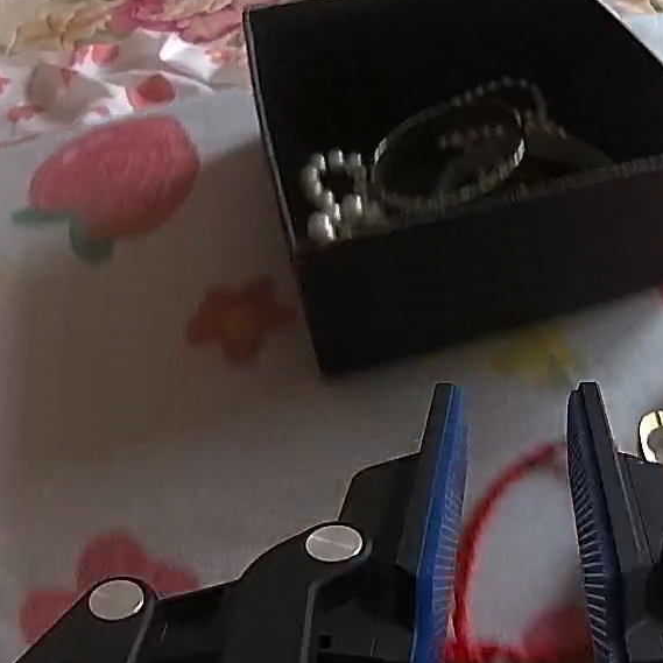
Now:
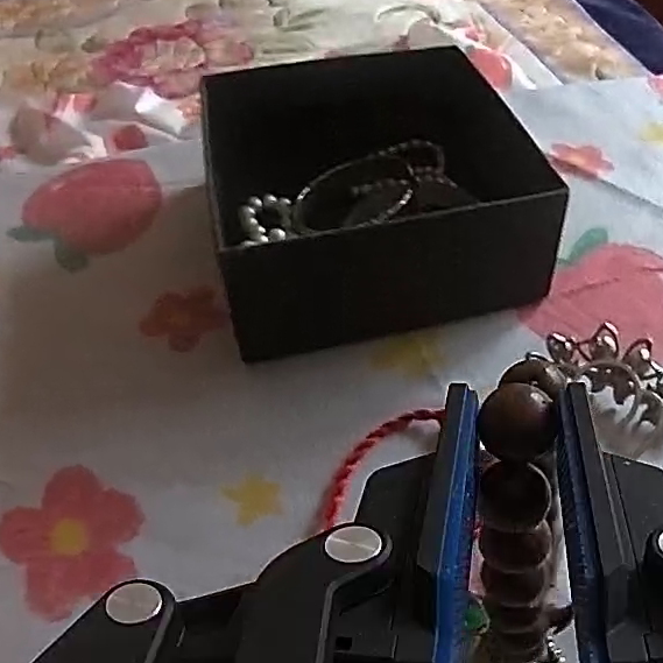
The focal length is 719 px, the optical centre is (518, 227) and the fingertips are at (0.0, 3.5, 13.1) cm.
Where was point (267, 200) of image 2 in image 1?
[334, 159]
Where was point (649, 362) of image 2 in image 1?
out of view
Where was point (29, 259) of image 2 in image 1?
[39, 250]
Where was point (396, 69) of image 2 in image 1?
out of view
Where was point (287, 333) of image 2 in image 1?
[379, 336]
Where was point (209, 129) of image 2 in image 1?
[257, 74]
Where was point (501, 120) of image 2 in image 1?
[624, 53]
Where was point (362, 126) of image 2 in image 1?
[435, 63]
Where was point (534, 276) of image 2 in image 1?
out of view
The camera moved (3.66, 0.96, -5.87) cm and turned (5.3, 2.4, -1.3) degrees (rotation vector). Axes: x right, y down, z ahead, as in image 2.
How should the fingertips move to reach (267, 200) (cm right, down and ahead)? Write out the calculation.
Match in image 1: (334, 159)
Lens distortion: too large to triangulate
Estimated depth ≈ 31.2 cm
Right of the camera ≈ -11.4 cm
Down from the camera ≈ -1.2 cm
Offset = (right, down, depth) − fingertips = (-11.4, -1.2, 31.2) − (0.0, 3.5, 13.1) = (-11.4, -4.7, 18.1) cm
Between the fingers? no
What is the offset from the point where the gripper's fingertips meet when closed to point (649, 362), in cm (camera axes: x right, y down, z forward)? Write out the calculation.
Match in image 1: out of view, so can't triangulate
Estimated depth ≈ 25.8 cm
Right of the camera ≈ 4.8 cm
Down from the camera ≈ 5.0 cm
Offset = (right, down, depth) − fingertips = (4.8, 5.0, 25.8) − (0.0, 3.5, 13.1) = (4.8, 1.5, 12.7) cm
Between the fingers? no
